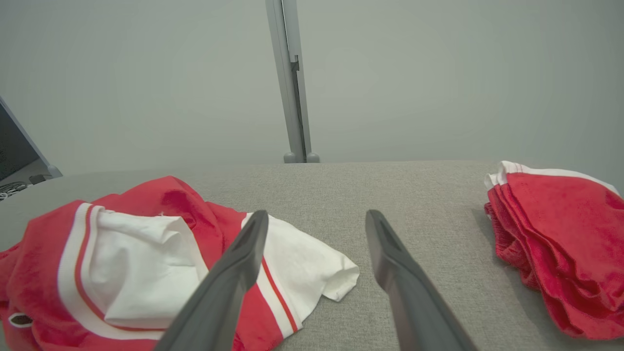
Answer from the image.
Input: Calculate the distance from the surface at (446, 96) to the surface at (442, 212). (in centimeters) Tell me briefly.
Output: 45.6 centimeters
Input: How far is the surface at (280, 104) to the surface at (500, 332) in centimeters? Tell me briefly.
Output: roughly 66.1 centimeters
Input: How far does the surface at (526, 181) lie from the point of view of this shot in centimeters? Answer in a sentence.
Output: The depth is 21.4 centimeters.
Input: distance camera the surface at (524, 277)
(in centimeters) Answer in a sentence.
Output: It's roughly 18.9 centimeters from the lens.
